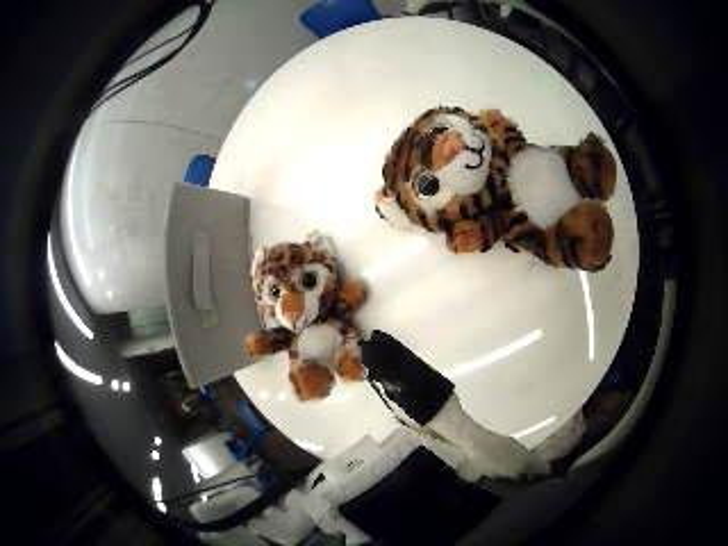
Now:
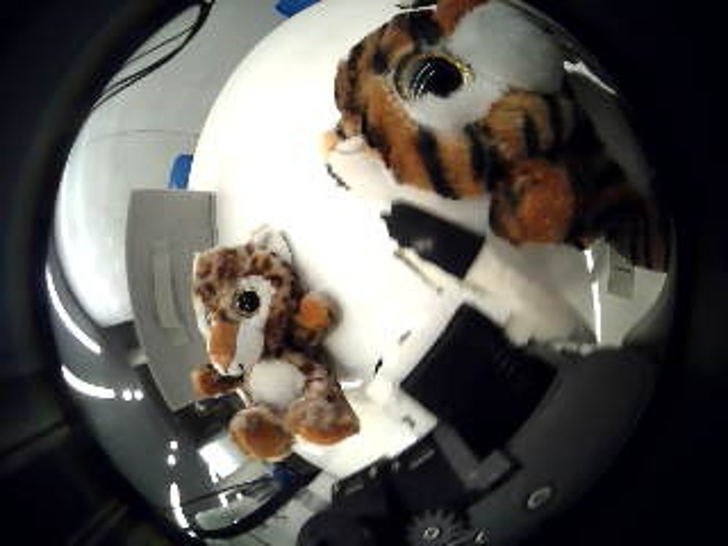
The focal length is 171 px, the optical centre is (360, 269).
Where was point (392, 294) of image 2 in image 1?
[405, 280]
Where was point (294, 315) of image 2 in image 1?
[339, 292]
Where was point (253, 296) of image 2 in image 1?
[312, 277]
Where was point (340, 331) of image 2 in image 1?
[366, 307]
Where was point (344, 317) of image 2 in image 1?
[371, 298]
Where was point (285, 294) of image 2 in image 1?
[334, 278]
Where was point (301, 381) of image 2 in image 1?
[340, 338]
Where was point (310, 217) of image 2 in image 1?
[352, 229]
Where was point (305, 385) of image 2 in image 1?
[344, 341]
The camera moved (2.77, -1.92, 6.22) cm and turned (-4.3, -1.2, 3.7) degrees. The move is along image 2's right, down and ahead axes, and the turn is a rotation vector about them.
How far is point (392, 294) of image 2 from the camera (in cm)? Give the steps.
Same point in image 1: (405, 280)
Lens distortion: small
Without the rotation = (405, 280) rotated by (4.3, 1.2, -3.7) degrees = (409, 264)
Shift in y = 264 - 294 = -30 px
Pixels from centre = 264 - 269 = -5 px
Depth = (focal length * move down - pixels from centre * move ahead) / shift = (171 * (-1.92) - (-5) * 6.22) / (-30) = (-328.32 - (-31.1)) / (-30) = -297.22 / (-30) = 9.9 cm
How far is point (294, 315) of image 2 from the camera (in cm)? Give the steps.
Same point in image 1: (339, 292)
Lens distortion: small
Without the rotation = (339, 292) rotated by (4.3, 1.2, -3.7) degrees = (344, 280)
Shift in x = 344 - 294 = 50 px
Pixels from centre = 344 - 360 = -16 px
Depth = (focal length * move right - pixels from centre * move ahead) / shift = (171 * 2.77 - (-16) * 6.22) / 50 = (473.67 - (-99.52)) / 50 = 573.19 / 50 = 11.5 cm
